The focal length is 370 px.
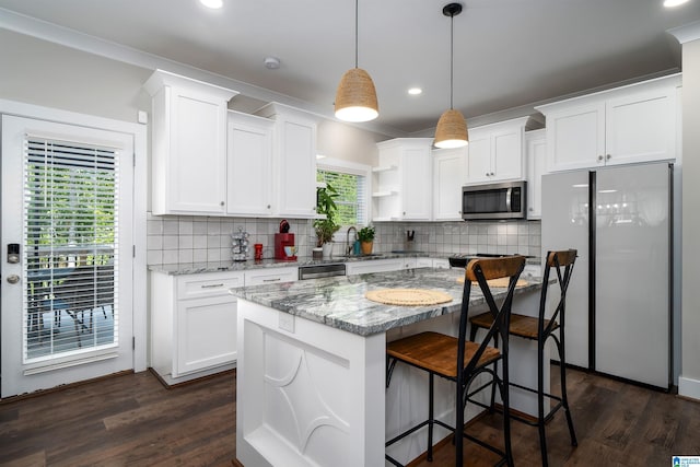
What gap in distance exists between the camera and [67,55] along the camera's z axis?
2775 millimetres

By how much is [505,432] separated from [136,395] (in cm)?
247

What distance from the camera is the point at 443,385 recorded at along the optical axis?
1991 millimetres

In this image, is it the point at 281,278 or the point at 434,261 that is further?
the point at 434,261

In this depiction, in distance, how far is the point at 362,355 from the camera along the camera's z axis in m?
1.24

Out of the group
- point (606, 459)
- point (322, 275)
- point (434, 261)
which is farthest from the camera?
point (434, 261)

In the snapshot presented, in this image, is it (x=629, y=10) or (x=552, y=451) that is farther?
(x=629, y=10)

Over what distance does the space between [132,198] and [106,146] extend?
1.45 feet

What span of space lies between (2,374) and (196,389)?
4.14 ft

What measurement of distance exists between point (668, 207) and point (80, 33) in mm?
4613

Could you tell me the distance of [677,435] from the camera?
215 centimetres

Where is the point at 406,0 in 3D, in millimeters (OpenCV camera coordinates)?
(362, -1499, 2373)

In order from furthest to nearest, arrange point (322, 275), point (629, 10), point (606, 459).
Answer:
point (322, 275)
point (629, 10)
point (606, 459)

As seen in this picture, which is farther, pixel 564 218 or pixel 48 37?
pixel 564 218

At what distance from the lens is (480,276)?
52.8 inches

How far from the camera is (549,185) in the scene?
11.2ft

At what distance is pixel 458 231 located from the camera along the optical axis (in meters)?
5.02

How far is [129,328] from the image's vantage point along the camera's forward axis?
10.0 ft

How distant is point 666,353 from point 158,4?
4.37m

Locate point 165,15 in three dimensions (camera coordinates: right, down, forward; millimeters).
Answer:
(-1266, -1495, 2533)

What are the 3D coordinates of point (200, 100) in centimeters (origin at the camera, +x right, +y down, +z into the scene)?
(-125, -112, 310)

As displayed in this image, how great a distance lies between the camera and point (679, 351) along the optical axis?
285 cm

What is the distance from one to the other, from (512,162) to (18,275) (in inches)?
179
